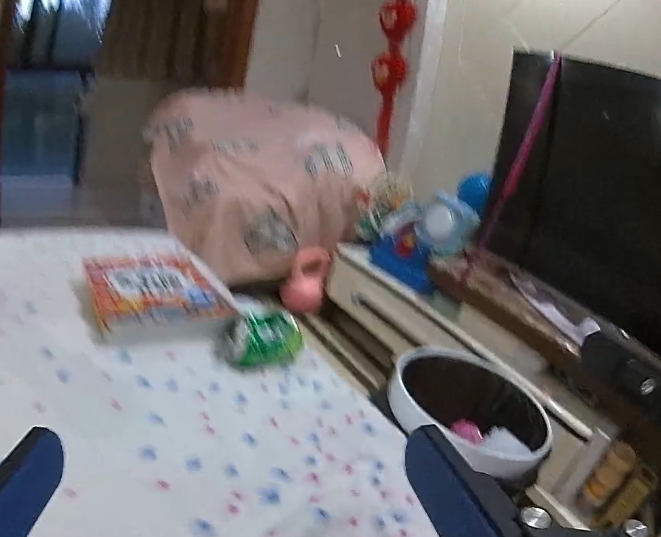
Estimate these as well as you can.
Based on this photo, what's the distance between the surface at (51, 480) and the surface at (339, 230)? Answer in a sentence.

They're about 1.66 m apart.

What's the camera's distance to the surface at (339, 230)? Tell me briefly.

1.72 m or so.

Compute the depth of the surface at (51, 480) in camera coordinates. Tell me briefly.

Roughly 0.08 m.

Camera distance of the surface at (241, 368)? Answer in a sentence.

I'd say 0.42 m.

Of the surface at (418, 153) and the surface at (317, 83), which is a longer way from the camera? Answer in a sentence.

I think the surface at (317, 83).

Depth estimate for the surface at (103, 219), please. Tell me briefly.

Somewhere near 2.80 m.

